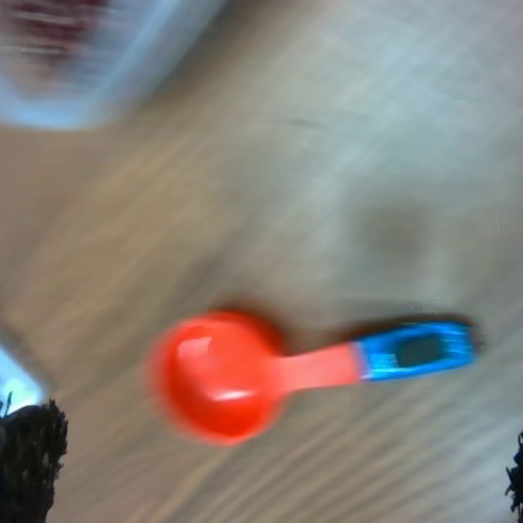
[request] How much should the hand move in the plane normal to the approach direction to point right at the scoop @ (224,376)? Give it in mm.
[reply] Move the gripper 38 mm left and 83 mm down.
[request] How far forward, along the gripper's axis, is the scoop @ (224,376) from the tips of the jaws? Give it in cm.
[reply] Estimated 12.1 cm.
